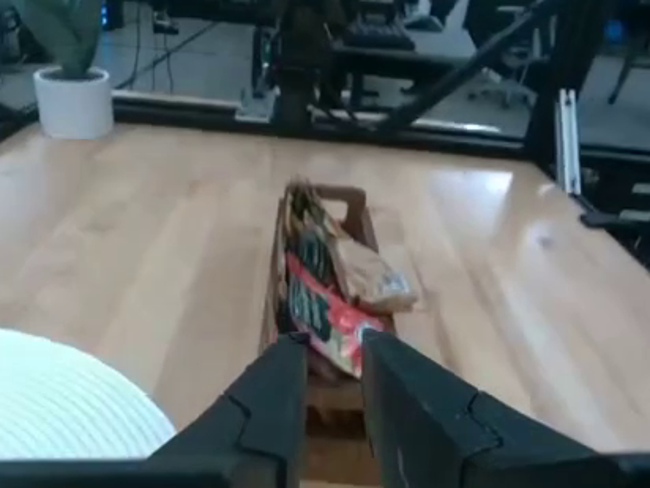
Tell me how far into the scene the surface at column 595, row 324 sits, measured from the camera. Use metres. 0.419
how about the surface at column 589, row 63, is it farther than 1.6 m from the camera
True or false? False.
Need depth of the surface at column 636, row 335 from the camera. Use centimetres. 41.3
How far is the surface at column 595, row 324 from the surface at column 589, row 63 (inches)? 17.4
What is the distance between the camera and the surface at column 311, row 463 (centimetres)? 26.5
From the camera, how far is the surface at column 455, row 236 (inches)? 20.9
